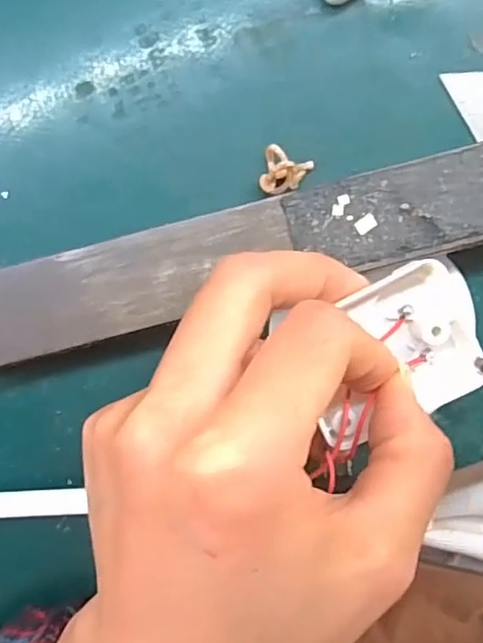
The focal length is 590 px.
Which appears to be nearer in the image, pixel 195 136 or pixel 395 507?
pixel 395 507

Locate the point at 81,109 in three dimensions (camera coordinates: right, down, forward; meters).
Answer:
(-0.050, -0.066, 0.190)

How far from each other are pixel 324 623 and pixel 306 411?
0.048 metres

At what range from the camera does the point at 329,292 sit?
160 millimetres

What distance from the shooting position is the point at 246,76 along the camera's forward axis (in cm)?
18.9

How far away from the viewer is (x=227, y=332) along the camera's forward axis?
0.134 m

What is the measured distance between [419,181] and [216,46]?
76 millimetres

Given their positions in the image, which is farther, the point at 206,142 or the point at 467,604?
the point at 467,604

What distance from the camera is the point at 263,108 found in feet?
0.621

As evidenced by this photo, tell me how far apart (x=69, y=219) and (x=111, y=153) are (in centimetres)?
2.5

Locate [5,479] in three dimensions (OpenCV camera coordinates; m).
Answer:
(-0.078, 0.053, 0.195)

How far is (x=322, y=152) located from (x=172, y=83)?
5.1cm

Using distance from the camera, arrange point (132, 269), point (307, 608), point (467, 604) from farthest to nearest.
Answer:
point (467, 604) > point (132, 269) > point (307, 608)

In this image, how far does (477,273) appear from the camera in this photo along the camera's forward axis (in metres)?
0.196

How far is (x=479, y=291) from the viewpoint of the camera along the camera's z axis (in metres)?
0.196

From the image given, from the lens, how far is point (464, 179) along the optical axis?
17.3cm

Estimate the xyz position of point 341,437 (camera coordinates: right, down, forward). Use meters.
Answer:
(0.028, 0.032, 0.162)

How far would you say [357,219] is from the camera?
17.3 centimetres

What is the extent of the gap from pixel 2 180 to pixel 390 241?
0.121 metres

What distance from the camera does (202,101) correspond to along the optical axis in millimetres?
189

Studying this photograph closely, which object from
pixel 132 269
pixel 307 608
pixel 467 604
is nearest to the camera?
pixel 307 608

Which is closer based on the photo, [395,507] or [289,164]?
[395,507]

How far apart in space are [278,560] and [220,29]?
159 millimetres
